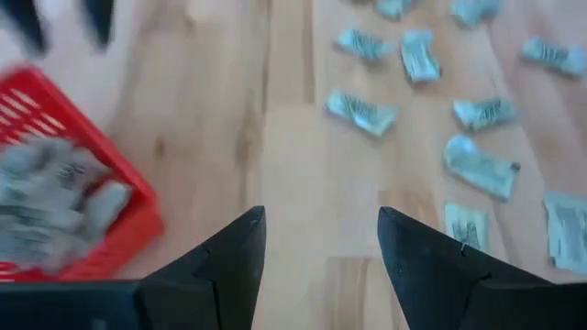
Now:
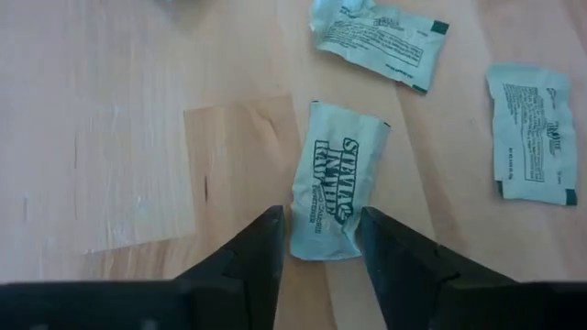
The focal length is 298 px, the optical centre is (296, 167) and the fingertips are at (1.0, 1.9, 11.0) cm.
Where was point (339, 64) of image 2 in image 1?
[460, 180]
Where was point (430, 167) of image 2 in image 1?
[511, 244]
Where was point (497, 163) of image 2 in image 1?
[551, 247]
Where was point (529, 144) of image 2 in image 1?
[571, 239]
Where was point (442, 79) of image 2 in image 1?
[517, 196]
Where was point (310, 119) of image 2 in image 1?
[445, 211]
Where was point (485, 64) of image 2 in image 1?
[542, 193]
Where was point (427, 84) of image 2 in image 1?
[509, 198]
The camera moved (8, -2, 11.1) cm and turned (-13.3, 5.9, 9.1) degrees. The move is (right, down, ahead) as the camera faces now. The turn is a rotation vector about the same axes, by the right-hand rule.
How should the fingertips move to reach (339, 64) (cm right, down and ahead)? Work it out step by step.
Match in image 1: (460, 180)
Lens distortion: small
With the camera's turn undone = (460, 180) rotated by (13.3, -5.9, -9.1) degrees = (420, 88)
Parallax in x = 420 - 339 = 81 px
Pixels from centre = 420 - 296 = 124 px
Depth = (focal length * move right - pixels from centre * move ahead) / parallax = (298 * 8 - 124 * 11.1) / 81 = (2384 - 1376.4) / 81 = 1007.6 / 81 = 12.4 cm
Right of the camera = (x - centre x) * depth / focal length = (339 - 296) * 12.4 / 298 = 1.8 cm
Down from the camera = (y - centre y) * depth / focal length = (64 - 167) * 12.4 / 298 = -4.3 cm
From the fingertips = (right, down, depth) - fingertips = (1.8, -4.3, 12.4) - (1.0, 1.9, 11.0) = (0.8, -6.2, 1.4) cm
If I closed now, would that point be between the fingertips? no
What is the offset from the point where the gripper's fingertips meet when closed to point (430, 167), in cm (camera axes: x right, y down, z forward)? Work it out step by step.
Match in image 1: (511, 244)
Lens distortion: small, but the parallax is too slight for a reliable depth
Depth by eye ~ 11.6 cm
Right of the camera = (x - centre x) * depth / focal length = (430 - 296) * 11.6 / 298 = 5.2 cm
Down from the camera = (y - centre y) * depth / focal length = (167 - 167) * 11.6 / 298 = 0.0 cm
From the fingertips = (right, down, depth) - fingertips = (5.2, 0.0, 11.6) - (1.0, 1.9, 11.0) = (4.2, -1.9, 0.6) cm
If I closed now, would that point be between the fingertips? maybe
